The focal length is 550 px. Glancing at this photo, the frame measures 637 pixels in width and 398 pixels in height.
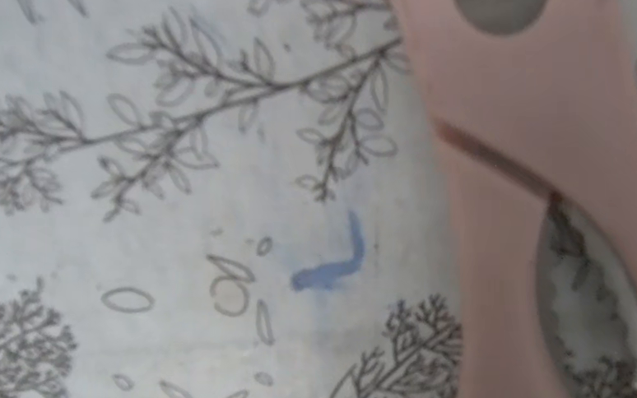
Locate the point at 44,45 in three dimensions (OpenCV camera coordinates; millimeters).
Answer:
(-37, -20, 90)

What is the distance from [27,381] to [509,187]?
8.6cm

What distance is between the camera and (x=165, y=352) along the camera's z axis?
96mm

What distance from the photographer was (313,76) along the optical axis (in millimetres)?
80

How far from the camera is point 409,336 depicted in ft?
0.28

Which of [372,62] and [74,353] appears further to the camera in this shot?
[74,353]

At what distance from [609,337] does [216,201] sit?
0.204ft

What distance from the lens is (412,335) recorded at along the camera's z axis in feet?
0.28

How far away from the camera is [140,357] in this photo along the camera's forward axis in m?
0.10

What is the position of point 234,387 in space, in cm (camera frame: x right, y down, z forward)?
(-1.3, 2.9, 9.4)

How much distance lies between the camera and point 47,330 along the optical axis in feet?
0.33

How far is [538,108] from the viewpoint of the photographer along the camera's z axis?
63mm

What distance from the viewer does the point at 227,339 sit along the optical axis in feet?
0.30

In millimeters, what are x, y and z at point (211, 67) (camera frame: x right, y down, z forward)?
(-14, -17, 84)

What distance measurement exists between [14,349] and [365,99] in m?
0.07

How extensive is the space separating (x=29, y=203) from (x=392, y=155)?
0.184ft

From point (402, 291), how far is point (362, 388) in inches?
0.67

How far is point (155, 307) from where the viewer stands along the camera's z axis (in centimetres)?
9.4

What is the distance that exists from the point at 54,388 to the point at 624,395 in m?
0.09
